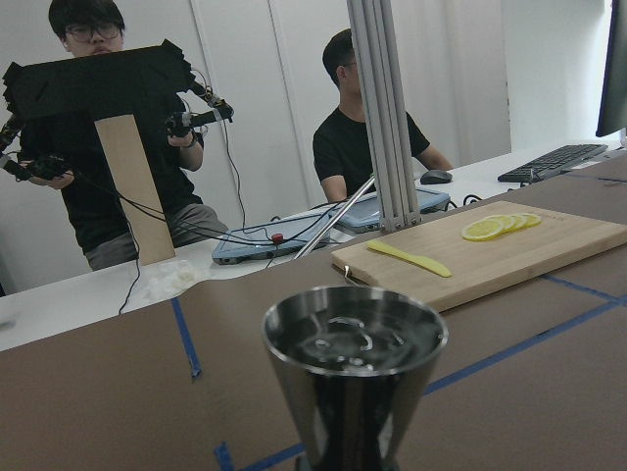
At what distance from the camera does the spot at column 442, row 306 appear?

~0.492 metres

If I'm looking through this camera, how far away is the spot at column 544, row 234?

~0.607 metres

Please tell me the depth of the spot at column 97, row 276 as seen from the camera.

~1.235 metres

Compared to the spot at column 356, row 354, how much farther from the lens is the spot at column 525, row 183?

~1.174 metres

